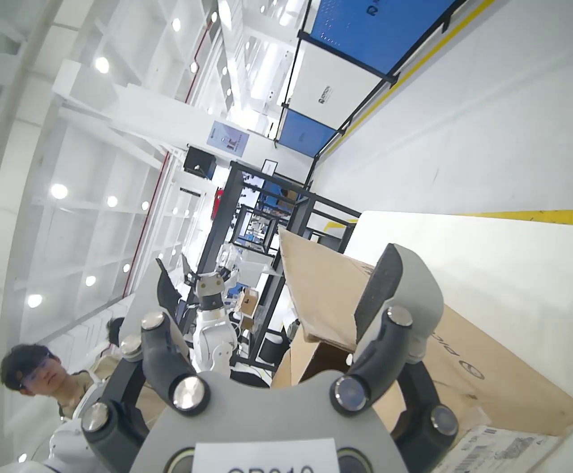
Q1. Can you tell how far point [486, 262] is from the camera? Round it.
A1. 28 cm

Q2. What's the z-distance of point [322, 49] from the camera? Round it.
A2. 227 cm

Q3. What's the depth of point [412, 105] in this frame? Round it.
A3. 176 cm

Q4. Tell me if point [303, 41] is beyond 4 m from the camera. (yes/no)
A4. no

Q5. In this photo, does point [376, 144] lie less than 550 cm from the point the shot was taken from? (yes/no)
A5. yes

